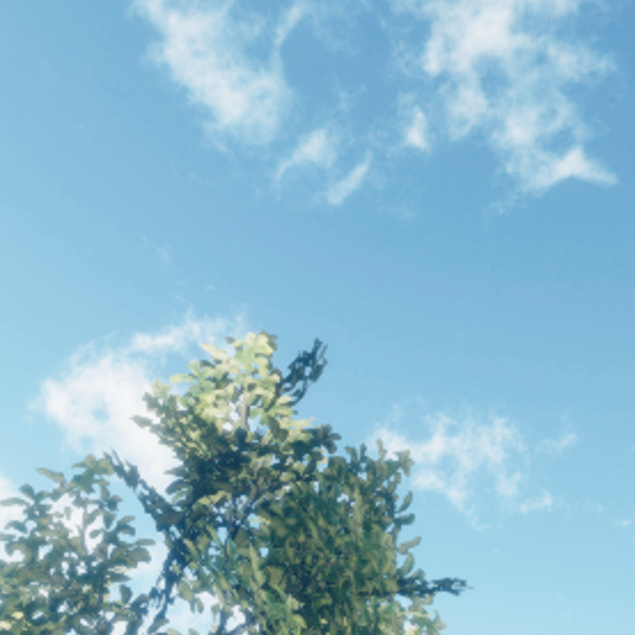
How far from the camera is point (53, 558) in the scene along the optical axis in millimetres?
5151

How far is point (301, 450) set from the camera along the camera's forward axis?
16.6 ft

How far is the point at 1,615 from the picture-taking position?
9.98 ft

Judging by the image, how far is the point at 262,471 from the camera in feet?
16.6

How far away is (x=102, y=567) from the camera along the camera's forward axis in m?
4.13

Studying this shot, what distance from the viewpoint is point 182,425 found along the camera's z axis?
571 centimetres

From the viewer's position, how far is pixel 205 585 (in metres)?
4.73

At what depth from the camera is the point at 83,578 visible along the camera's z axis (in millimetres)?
4124

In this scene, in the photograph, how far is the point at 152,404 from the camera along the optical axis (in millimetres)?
5628
